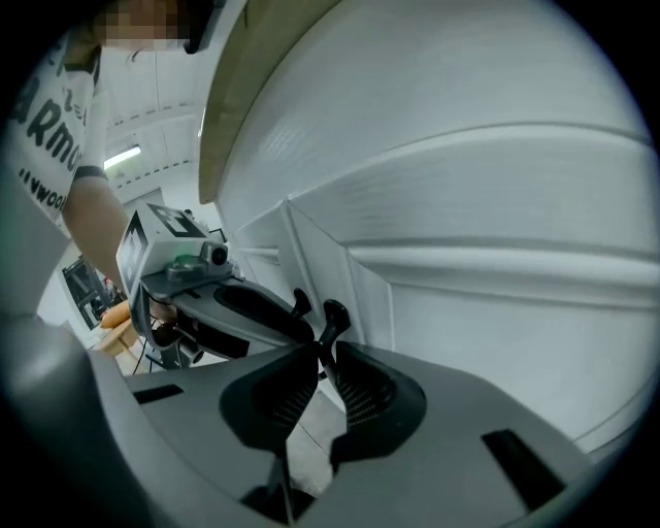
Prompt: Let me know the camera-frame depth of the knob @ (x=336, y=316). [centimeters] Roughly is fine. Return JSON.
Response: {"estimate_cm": 11}

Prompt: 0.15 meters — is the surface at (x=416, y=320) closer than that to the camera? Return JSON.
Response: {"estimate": true}

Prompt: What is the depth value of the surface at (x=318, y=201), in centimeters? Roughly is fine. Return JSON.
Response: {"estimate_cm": 8}

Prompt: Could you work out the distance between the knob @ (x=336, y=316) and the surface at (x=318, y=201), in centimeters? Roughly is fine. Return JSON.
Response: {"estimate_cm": 8}

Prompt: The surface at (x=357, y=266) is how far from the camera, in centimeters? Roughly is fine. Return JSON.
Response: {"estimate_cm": 10}

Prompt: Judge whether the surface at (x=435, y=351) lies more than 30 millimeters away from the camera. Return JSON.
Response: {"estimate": true}

